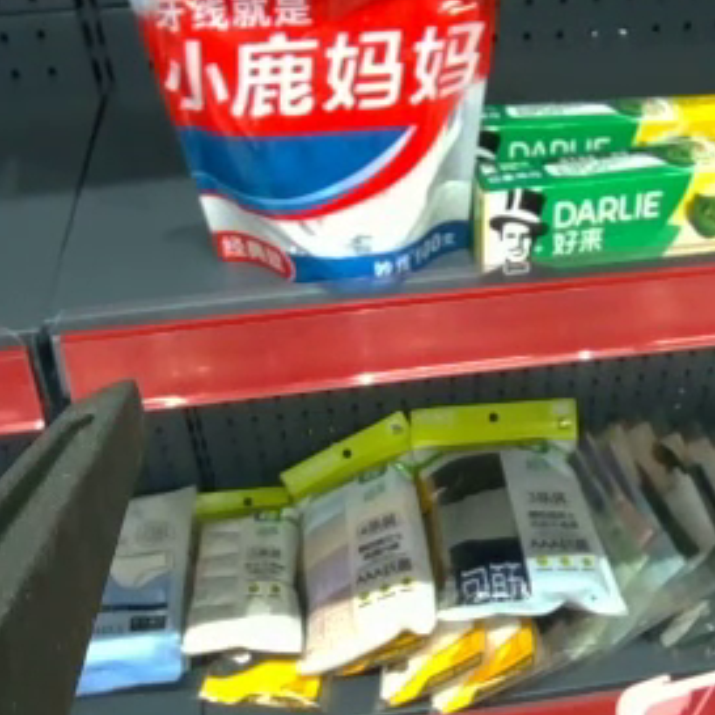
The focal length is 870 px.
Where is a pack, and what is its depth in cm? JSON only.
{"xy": [320, 64], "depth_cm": 35.0}
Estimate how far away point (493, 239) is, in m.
0.401
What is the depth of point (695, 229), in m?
0.419
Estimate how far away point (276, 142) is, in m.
0.363
